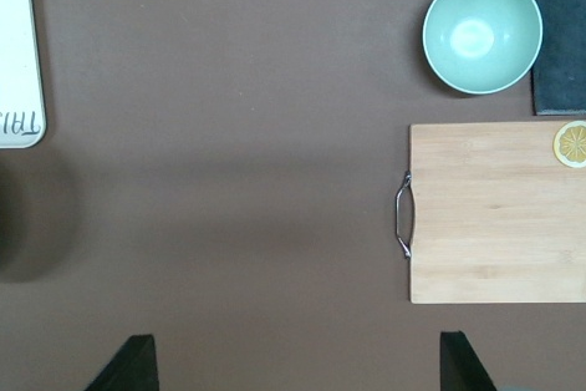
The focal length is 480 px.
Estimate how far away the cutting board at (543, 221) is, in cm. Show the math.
Real size ≈ 23.7 cm
Edge pixels: (543, 121), (543, 301)
Size in pixels = 301 − 121 = 180 px
Distance from the camera = focal length × real size ÷ size in pixels = 480 × 23.7 ÷ 180 = 63.2 cm
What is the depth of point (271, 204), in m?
0.633
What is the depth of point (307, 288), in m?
0.649
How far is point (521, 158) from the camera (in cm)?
60.2
